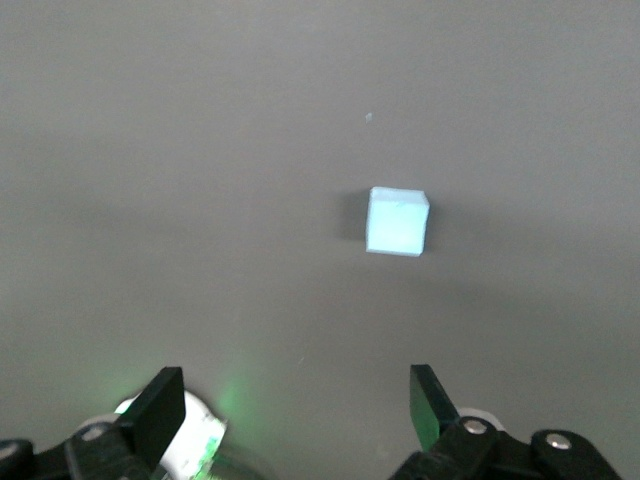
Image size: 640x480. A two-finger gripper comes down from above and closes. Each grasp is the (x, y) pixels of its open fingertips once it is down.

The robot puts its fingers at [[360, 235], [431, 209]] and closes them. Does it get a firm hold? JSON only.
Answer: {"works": true}

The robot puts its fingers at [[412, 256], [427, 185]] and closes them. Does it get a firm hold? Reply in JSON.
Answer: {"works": true}

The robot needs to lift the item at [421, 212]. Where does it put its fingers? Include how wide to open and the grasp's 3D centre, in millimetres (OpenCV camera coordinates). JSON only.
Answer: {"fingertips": [[358, 217], [430, 222]], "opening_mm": 81, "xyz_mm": [81, -28, 442]}

